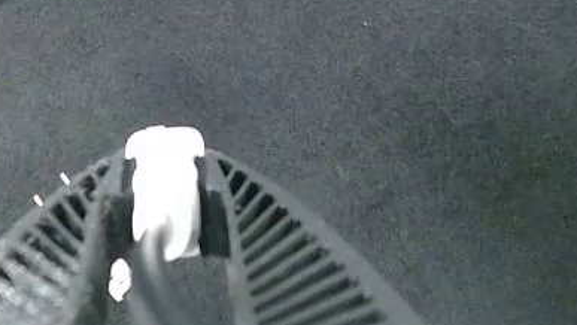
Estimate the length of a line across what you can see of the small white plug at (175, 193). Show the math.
Actual size ≈ 1.2 cm
Endpoints: (133, 193), (199, 193)
Apparent size = 199 - 133 = 66 px
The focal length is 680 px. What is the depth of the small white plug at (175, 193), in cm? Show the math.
Depth = focal length × actual size / apparent size = 680 × 1.2 / 66 = 12.4 cm
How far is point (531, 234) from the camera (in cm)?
20.3
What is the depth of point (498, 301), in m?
0.198
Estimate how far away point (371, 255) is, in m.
0.213
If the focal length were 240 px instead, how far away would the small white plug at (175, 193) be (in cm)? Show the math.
Depth = focal length × actual size / apparent size = 240 × 1.2 / 66 = 4.4 cm
